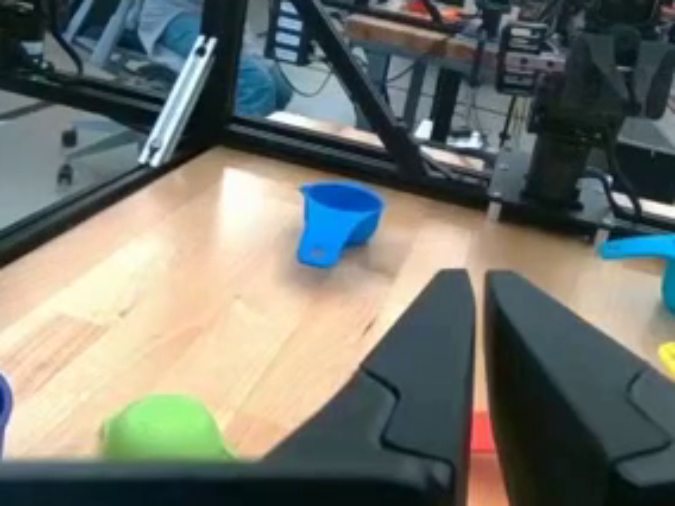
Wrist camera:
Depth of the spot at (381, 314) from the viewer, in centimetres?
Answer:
Around 53.7 centimetres
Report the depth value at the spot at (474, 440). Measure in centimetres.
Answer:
Around 39.3 centimetres
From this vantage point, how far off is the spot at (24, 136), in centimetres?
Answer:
Around 310.0 centimetres
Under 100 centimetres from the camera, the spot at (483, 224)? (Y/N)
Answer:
Y
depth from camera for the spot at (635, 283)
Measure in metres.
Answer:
Around 0.662 metres
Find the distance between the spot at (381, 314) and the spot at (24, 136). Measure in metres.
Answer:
Around 2.890 metres
